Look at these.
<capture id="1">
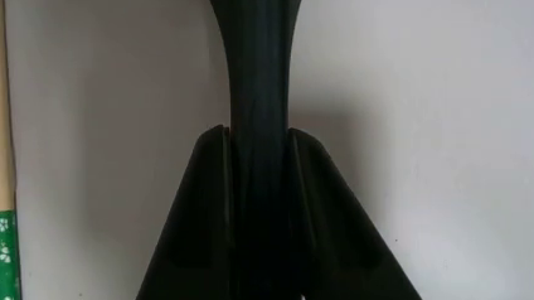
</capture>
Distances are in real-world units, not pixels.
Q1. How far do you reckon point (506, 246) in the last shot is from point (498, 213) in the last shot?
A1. 1.3 centimetres

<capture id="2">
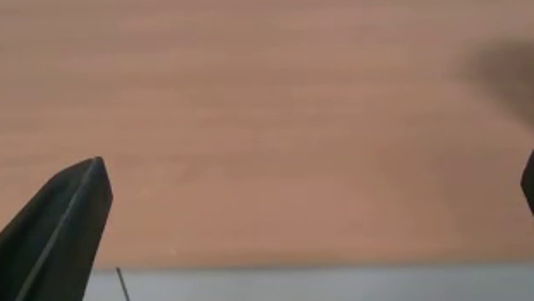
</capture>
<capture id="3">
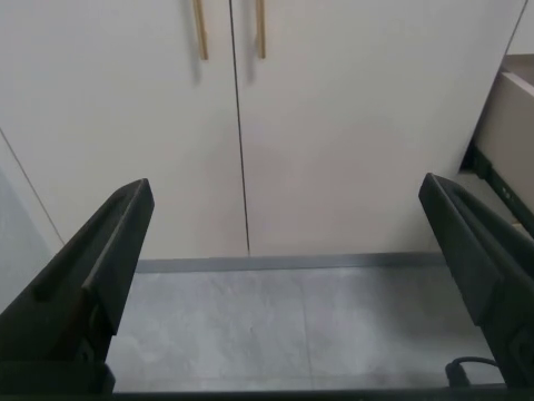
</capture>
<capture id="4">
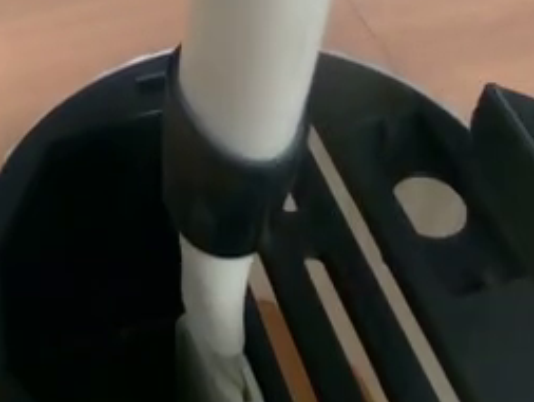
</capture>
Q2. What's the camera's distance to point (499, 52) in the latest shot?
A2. 48.7 centimetres

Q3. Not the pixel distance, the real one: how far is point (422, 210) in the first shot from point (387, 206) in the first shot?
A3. 1.3 centimetres

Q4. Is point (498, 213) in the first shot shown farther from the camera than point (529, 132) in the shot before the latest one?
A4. no

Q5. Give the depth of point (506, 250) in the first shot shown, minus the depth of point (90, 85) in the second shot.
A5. -45.5 centimetres

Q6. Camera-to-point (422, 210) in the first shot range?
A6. 15.6 centimetres

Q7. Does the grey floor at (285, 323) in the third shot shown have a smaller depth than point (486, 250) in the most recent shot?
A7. no

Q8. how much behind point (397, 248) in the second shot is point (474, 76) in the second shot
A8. 19.9 centimetres

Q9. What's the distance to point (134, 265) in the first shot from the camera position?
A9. 15.0 centimetres

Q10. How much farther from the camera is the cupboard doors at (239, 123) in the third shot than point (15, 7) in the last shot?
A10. 12.0 centimetres

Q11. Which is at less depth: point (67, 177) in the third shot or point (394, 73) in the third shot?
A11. point (394, 73) in the third shot

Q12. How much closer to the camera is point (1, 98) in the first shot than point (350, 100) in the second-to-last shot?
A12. 45.8 centimetres

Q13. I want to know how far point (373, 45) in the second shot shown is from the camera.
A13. 66.7 centimetres

